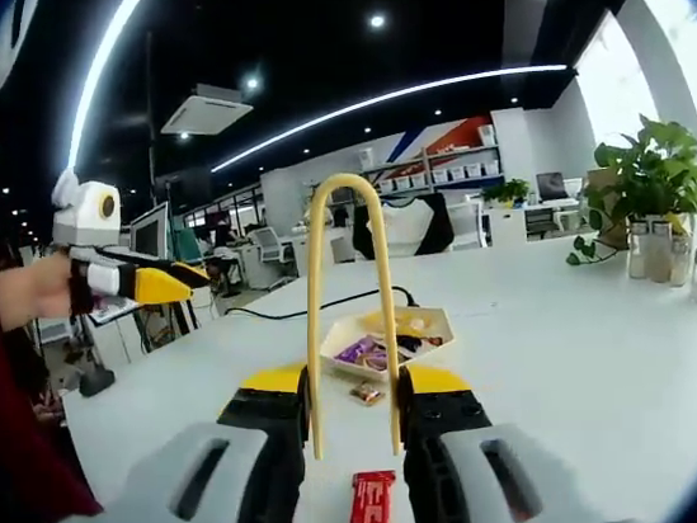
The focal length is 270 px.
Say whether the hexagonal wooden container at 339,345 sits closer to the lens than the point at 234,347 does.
Yes.

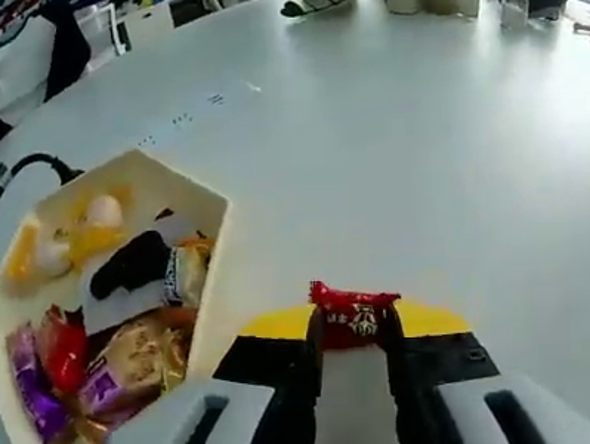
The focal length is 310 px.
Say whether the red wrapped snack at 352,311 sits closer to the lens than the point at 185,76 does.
Yes.

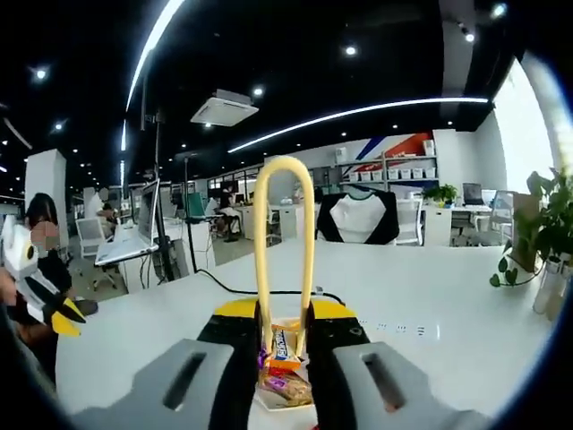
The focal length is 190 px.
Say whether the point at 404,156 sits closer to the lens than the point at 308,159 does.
Yes.

